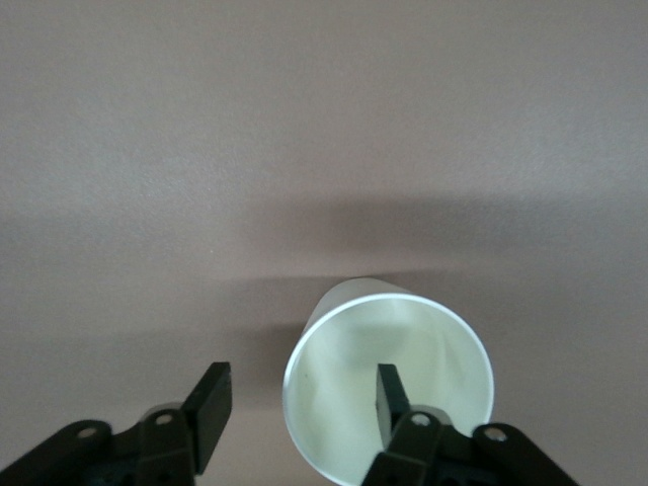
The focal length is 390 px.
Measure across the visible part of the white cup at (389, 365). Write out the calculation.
Actual span ~ 7.5 cm
Edge pixels: (284, 412), (471, 330)
Span in the image = sqrt((471 - 284)**2 + (412 - 330)**2) = 204 px
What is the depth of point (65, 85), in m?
0.198
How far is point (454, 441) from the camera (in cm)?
11.2
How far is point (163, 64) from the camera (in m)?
0.200
